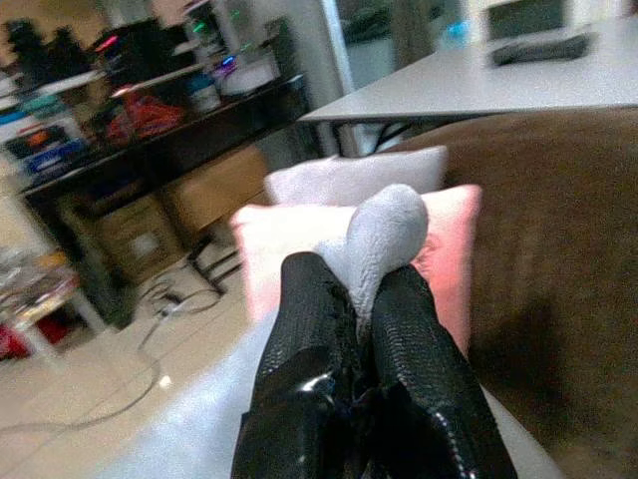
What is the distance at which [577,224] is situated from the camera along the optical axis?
0.480 m

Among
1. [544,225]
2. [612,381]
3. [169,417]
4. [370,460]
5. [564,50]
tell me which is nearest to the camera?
[370,460]

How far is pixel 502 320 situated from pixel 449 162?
246 millimetres

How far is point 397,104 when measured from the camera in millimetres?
901

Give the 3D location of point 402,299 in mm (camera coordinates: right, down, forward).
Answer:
(15, 11, 72)

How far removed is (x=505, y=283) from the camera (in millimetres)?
557

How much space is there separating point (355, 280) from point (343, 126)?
100.4 cm

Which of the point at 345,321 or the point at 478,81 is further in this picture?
the point at 478,81

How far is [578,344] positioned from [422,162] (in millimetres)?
305

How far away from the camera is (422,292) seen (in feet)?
0.246

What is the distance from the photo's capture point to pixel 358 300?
74 millimetres

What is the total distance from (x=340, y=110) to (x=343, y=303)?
983 millimetres

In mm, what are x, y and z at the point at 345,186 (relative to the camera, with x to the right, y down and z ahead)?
(40, -73, 607)

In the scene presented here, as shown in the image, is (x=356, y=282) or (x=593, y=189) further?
(x=593, y=189)

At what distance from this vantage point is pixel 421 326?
6.6 centimetres

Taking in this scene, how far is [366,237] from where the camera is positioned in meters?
0.082

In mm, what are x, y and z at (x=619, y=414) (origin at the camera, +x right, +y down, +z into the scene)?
(335, 199, 451)

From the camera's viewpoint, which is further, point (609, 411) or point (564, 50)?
point (564, 50)

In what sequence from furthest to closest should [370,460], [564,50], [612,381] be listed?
1. [564,50]
2. [612,381]
3. [370,460]

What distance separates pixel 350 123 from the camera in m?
0.952

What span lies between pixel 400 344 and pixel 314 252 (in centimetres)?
3.0

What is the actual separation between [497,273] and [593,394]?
0.176 metres

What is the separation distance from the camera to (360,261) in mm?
78
